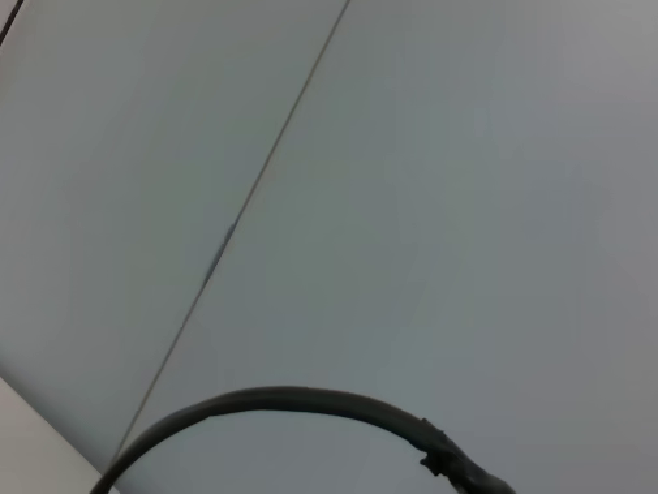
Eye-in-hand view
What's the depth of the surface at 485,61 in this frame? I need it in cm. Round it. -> 50
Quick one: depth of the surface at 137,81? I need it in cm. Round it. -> 66
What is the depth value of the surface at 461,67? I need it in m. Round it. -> 0.51
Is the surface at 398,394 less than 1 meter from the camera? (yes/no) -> Yes
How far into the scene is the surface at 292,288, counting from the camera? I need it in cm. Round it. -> 53
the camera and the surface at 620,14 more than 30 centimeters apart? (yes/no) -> Yes
